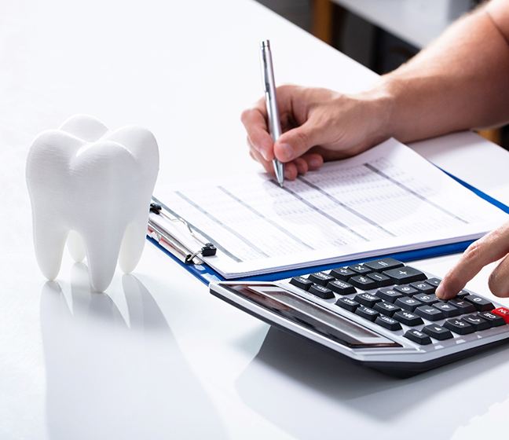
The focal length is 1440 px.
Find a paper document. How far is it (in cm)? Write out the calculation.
Location: (332, 212)
Edge pixels: (167, 207), (499, 210)
Span in pixels = √((499 - 167)² + (210 - 207)²) = 332 px
Real span ≈ 26.6 cm
Depth = focal length × real span / span in pixels = 1440 × 26.6 / 332 = 115.4 cm
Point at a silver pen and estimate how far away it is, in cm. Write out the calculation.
Location: (271, 103)
Edge pixels: (265, 40), (282, 186)
Span in pixels = √((282 - 265)² + (186 - 40)²) = 147 px
Real span ≈ 12.9 cm
Depth = focal length × real span / span in pixels = 1440 × 12.9 / 147 = 126.4 cm
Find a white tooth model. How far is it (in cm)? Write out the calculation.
Location: (91, 196)
Edge pixels: (91, 285), (97, 120)
Span in pixels = √((97 - 91)² + (285 - 120)²) = 165 px
Real span ≈ 11.3 cm
Depth = focal length × real span / span in pixels = 1440 × 11.3 / 165 = 98.6 cm
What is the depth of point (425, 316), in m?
0.96
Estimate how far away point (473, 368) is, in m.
0.95
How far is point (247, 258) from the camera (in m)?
1.06
